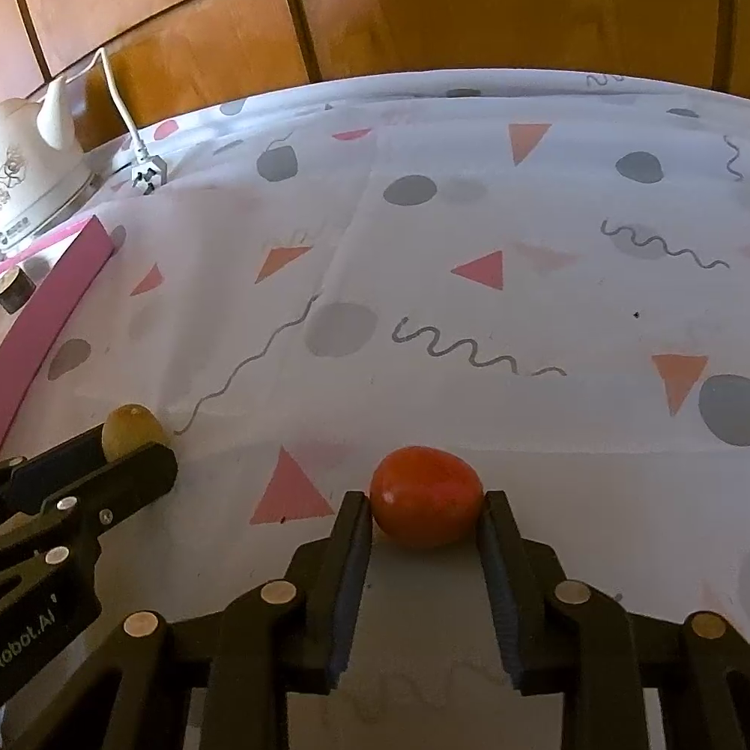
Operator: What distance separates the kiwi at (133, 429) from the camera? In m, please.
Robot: 0.139 m.
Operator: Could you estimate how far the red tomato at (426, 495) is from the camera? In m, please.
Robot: 0.109 m.
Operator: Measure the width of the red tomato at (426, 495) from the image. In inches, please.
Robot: 1.1 in.
